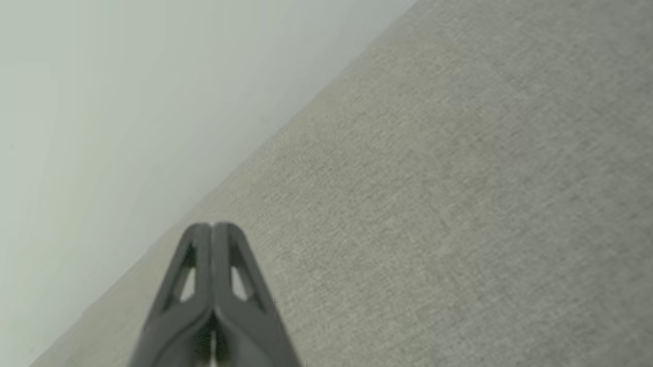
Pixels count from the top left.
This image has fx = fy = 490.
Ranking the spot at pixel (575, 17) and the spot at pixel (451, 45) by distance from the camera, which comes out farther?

spot at pixel (451, 45)

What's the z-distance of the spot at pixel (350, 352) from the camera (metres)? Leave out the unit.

0.228

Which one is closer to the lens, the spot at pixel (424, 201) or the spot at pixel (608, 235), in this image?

spot at pixel (608, 235)

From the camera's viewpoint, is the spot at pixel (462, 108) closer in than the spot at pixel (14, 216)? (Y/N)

Y

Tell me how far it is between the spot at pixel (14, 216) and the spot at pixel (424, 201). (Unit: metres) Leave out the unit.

0.635

